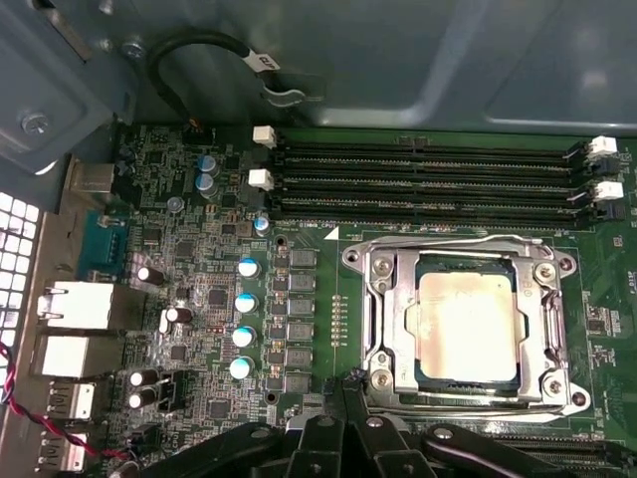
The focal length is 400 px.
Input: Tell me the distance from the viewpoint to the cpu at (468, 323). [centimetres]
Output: 16.1
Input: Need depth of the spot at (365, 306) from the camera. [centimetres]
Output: 16.7
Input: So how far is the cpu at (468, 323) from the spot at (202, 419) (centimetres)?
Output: 11.7
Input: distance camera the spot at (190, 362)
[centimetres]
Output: 16.8
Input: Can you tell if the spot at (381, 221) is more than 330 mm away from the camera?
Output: no
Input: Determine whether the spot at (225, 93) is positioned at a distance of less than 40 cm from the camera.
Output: yes
